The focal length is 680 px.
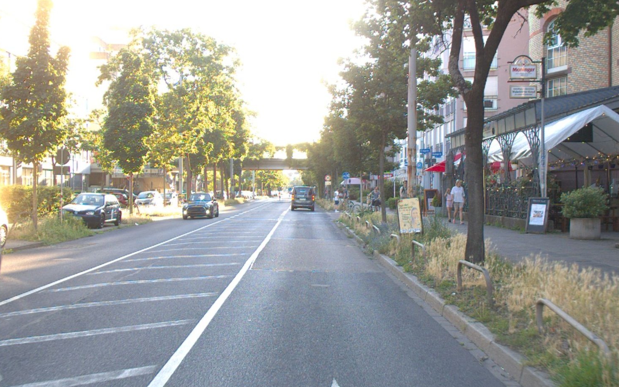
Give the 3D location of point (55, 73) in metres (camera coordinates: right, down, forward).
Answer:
(-8.67, -3.91, 23.39)

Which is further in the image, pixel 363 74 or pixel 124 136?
pixel 124 136

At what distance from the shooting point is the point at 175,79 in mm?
55904

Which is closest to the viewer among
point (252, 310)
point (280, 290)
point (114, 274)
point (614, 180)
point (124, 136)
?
point (252, 310)

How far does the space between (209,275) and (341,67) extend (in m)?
12.9

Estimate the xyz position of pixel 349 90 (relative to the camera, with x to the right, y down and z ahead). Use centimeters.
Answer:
(144, -353, 2436)

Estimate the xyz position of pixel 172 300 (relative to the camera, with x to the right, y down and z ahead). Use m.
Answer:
(-1.92, 1.42, 9.52)

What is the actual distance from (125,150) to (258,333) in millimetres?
30704

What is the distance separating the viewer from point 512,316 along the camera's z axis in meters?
7.63

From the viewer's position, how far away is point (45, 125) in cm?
2249

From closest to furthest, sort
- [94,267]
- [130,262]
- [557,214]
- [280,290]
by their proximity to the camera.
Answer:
[280,290] → [94,267] → [130,262] → [557,214]

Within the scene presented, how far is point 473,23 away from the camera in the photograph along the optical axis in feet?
34.1

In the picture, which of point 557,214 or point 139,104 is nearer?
point 557,214

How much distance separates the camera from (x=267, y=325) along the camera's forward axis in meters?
7.98

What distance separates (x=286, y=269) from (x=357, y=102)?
11835 mm

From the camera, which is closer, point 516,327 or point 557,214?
point 516,327

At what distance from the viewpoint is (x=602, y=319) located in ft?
21.9

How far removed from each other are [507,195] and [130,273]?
1457 cm

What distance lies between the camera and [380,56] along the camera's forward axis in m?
24.7

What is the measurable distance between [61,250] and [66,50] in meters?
8.11

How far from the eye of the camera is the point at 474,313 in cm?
799

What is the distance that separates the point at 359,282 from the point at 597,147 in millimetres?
15153

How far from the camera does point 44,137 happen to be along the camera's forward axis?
24.1 m
